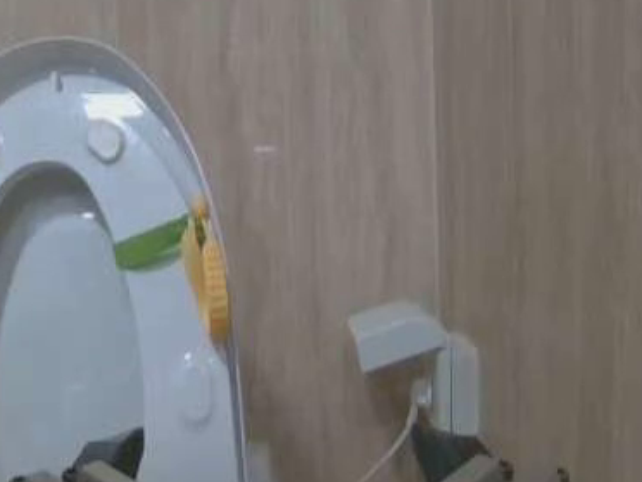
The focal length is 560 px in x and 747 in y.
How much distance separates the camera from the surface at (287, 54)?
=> about 80.3 cm
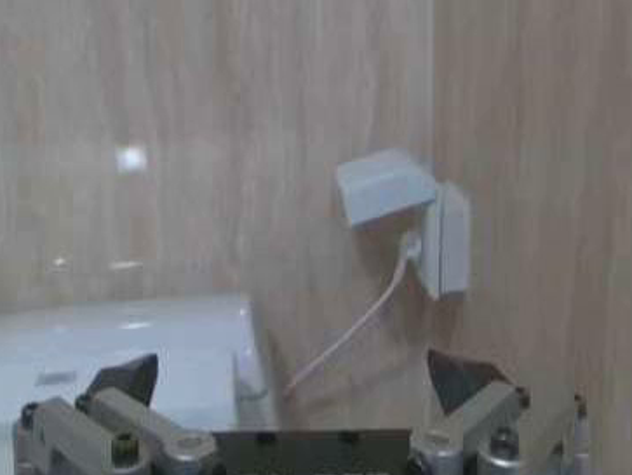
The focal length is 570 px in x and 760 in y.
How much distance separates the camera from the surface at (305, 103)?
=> about 76.6 cm
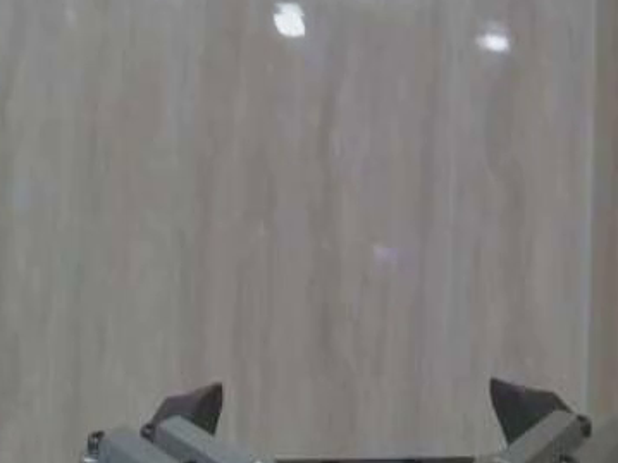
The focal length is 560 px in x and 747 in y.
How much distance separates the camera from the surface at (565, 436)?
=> about 14.6 cm
